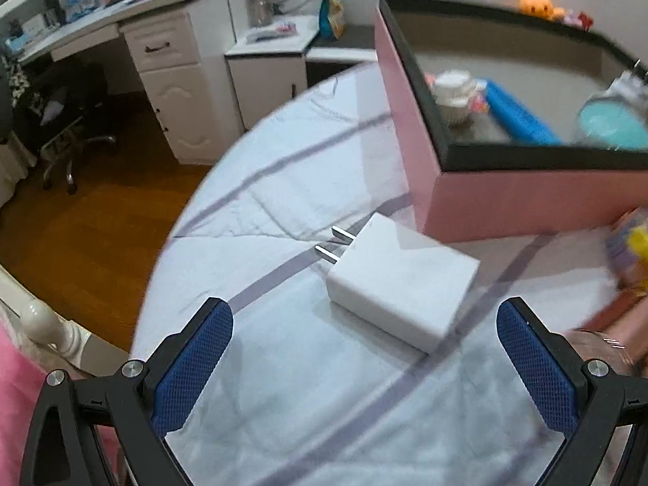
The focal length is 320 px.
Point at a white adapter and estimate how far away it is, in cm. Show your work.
Pixel: (405, 282)
Opposite edges: (342, 254), (457, 308)
Size in the image = √((457 − 342)² + (308 − 254)²) = 127 px
True size ≈ 4.8 cm
Depth = focal length × true size / size in the image = 320 × 4.8 / 127 = 12.1 cm
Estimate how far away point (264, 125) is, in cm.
21.1
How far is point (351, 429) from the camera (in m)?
0.095
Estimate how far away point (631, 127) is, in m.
0.158
